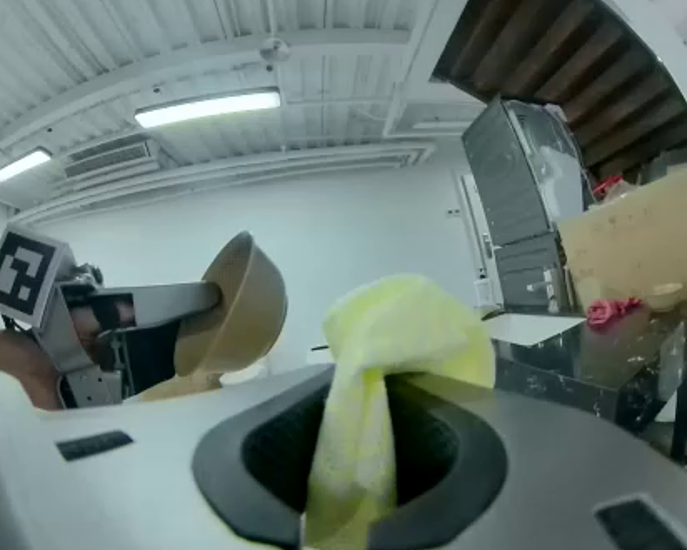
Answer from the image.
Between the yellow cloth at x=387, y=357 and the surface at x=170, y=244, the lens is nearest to the yellow cloth at x=387, y=357.
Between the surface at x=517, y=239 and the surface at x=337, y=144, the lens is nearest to the surface at x=517, y=239.
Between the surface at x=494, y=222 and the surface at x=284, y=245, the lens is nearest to the surface at x=494, y=222.
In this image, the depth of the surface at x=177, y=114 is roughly 5.0 feet.
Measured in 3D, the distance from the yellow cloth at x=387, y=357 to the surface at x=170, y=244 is 11.0 feet.
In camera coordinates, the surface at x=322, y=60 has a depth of 5.2 feet.
